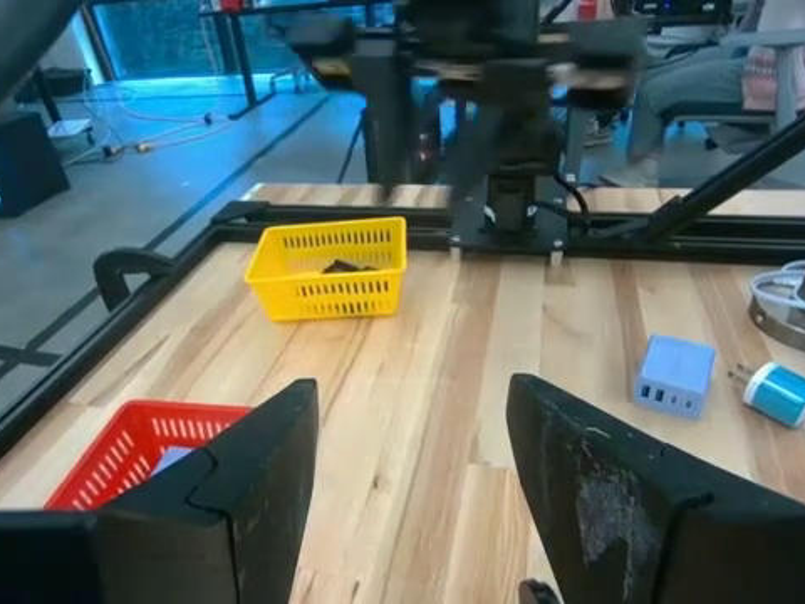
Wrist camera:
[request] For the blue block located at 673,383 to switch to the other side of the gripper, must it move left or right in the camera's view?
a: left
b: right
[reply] a
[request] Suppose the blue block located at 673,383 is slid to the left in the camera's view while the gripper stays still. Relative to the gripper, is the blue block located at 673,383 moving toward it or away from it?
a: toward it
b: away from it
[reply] a
